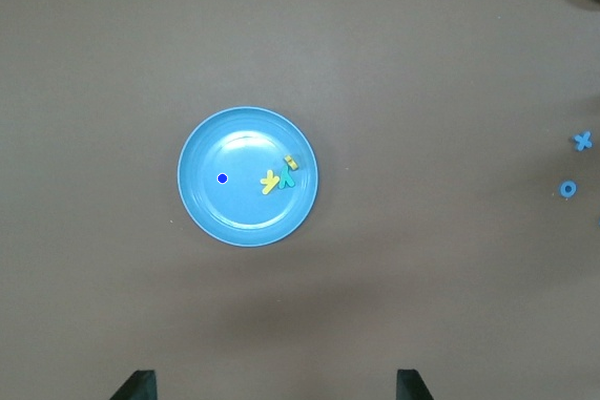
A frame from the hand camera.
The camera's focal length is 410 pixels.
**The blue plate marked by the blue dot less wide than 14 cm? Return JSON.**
{"value": false}

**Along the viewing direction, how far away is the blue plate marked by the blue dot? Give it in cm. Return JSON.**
{"value_cm": 59.4}

